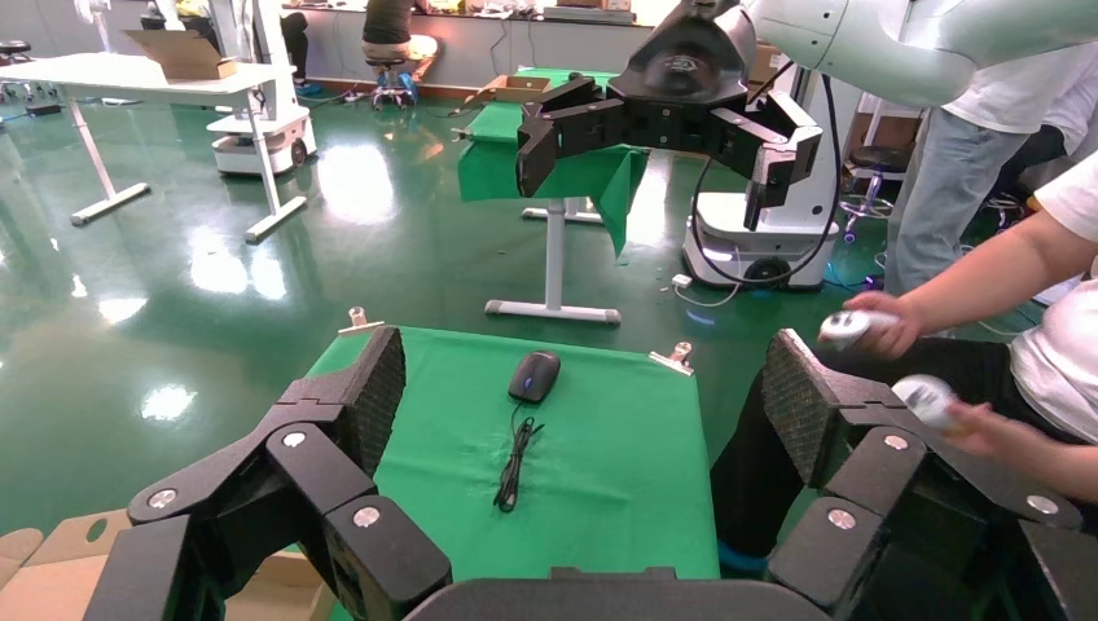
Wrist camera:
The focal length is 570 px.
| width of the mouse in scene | 63 millimetres |
